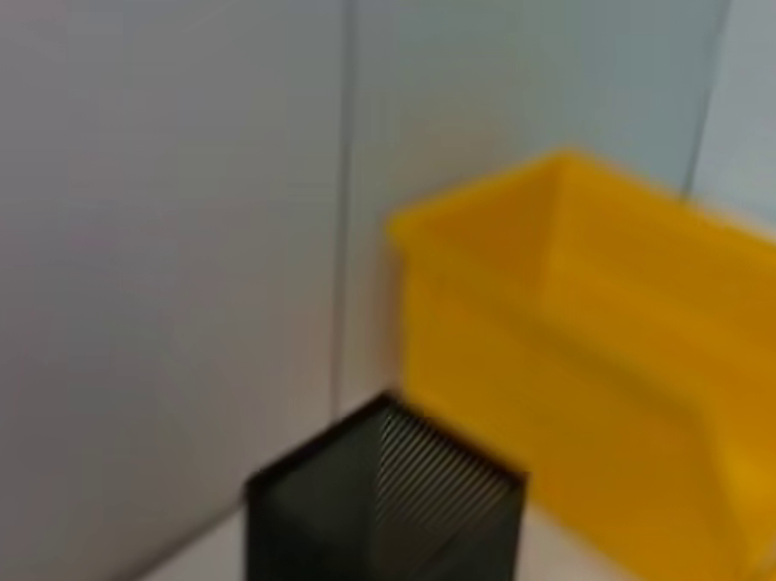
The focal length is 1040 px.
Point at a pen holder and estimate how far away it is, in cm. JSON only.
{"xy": [388, 513], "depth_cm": 40.6}
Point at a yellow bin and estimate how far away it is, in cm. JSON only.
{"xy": [643, 378], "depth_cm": 42.1}
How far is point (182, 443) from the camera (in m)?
0.446
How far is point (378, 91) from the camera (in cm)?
47.7
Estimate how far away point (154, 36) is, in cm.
37.0
